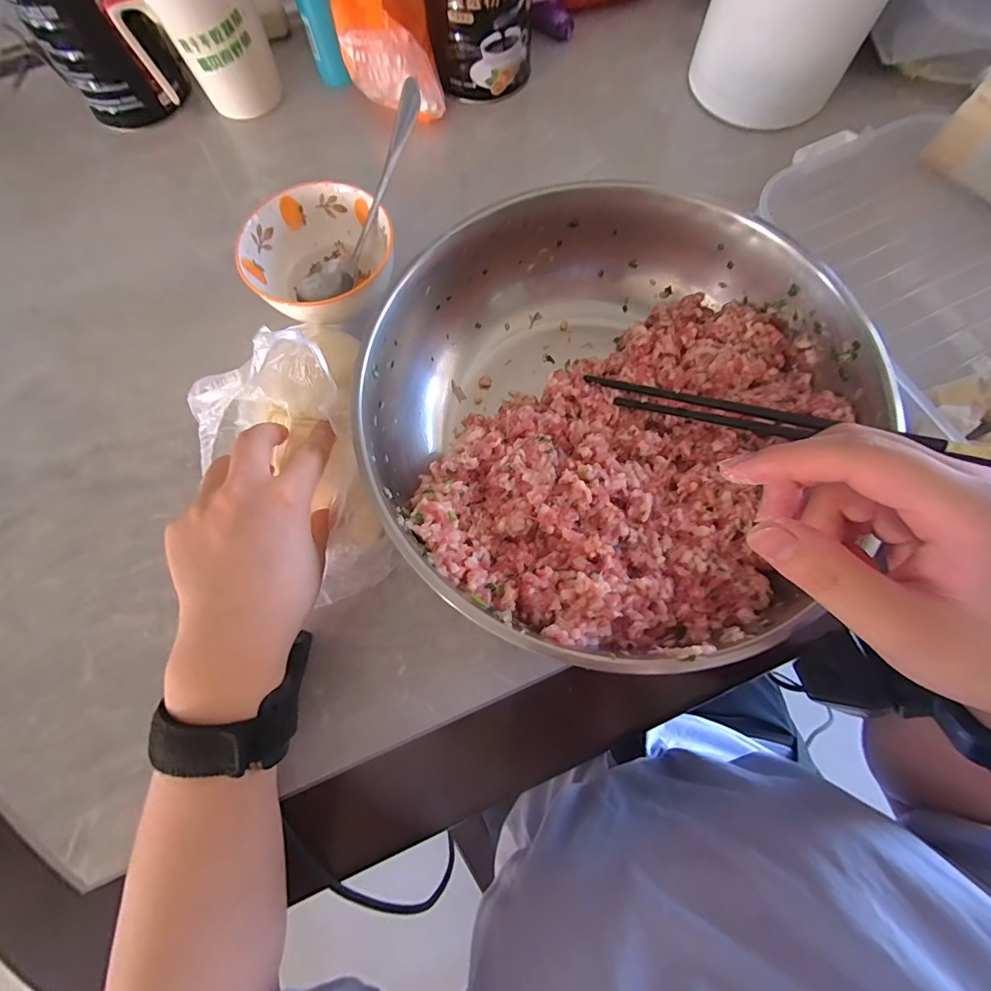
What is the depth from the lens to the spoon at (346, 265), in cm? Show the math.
Edges: (417, 83), (302, 301)
True span across the view ≈ 18.1 cm
Apparent span = √((417 - 302)² + (301 - 83)²) = 246 px
Focal length ≈ 450 px
Depth = focal length · true span / apparent span = 450 · 18.1 / 246 = 33.1 cm
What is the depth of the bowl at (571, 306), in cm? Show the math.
Edges: (355, 420), (904, 420)
True span across the view ≈ 37.0 cm
Apparent span = 904 - 355 = 549 px
Depth = focal length · true span / apparent span = 450 · 37.0 / 549 = 30.3 cm
